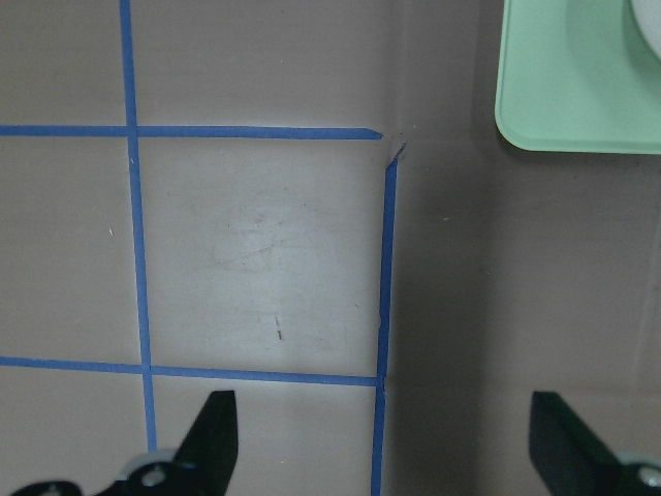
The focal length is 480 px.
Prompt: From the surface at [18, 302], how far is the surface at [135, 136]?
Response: ~22 centimetres

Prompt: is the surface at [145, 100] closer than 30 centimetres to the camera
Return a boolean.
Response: False

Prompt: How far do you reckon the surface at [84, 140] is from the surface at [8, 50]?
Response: ~10 centimetres

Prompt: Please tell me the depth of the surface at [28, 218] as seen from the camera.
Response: ~47 centimetres

